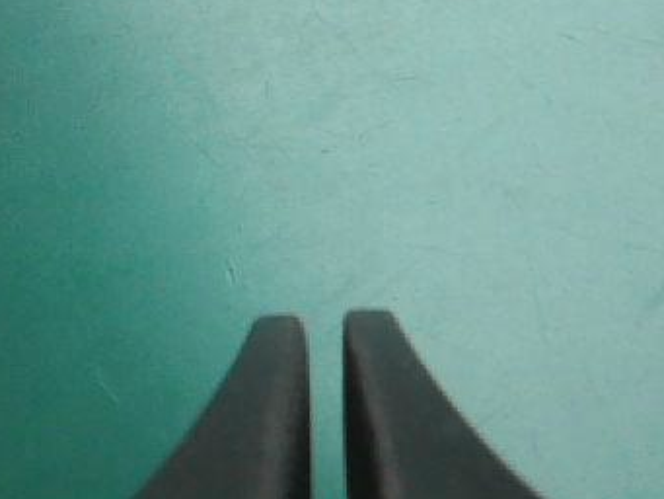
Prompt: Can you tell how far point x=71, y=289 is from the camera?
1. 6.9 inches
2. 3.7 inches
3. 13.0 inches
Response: 3. 13.0 inches

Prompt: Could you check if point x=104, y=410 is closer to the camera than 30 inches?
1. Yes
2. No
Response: 1. Yes

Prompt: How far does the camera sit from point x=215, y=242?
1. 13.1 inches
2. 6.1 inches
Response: 1. 13.1 inches

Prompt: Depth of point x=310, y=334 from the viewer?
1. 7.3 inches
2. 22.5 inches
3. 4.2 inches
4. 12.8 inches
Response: 4. 12.8 inches

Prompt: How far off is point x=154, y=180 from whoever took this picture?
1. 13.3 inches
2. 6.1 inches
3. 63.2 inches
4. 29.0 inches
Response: 1. 13.3 inches

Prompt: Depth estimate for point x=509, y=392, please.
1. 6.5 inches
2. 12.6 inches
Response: 2. 12.6 inches

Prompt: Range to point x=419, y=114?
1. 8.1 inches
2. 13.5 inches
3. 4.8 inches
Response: 2. 13.5 inches

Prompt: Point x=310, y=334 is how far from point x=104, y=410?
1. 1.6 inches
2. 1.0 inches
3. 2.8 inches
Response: 3. 2.8 inches

